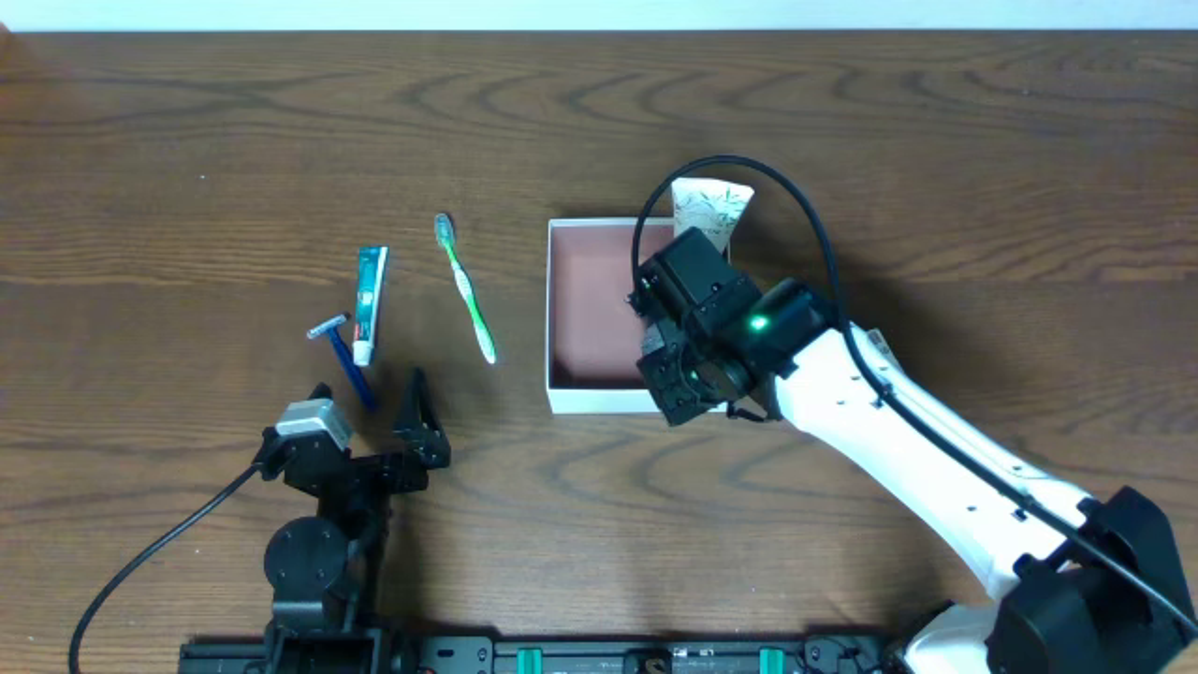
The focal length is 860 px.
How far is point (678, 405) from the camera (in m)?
0.718
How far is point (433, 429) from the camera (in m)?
0.743
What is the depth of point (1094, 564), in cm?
47.9
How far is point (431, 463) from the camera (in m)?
0.737
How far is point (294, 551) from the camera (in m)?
0.597
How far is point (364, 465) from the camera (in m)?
0.688
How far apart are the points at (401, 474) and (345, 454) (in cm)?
5.1
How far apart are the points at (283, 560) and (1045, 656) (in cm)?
47.1
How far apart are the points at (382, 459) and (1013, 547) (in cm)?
46.6
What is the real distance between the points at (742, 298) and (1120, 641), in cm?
30.2
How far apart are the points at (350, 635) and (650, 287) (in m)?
0.353
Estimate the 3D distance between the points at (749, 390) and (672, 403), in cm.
16.1
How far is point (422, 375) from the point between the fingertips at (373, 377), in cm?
5.0
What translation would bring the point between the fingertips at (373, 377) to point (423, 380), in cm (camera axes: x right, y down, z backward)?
4.9, 0.2, 1.7
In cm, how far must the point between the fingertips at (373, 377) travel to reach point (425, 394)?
5.6
